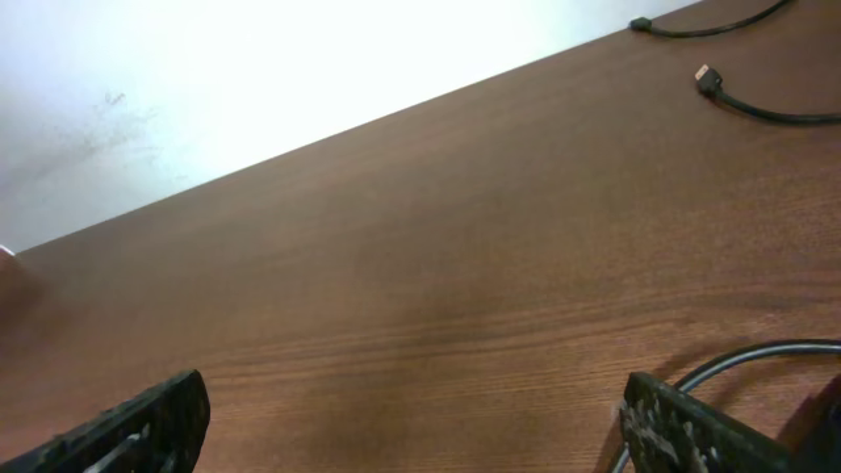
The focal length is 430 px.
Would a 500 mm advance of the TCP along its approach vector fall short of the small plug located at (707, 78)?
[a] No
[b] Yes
[a]

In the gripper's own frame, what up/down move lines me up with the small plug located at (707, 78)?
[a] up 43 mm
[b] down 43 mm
[a]

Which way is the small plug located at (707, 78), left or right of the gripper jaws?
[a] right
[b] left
[a]

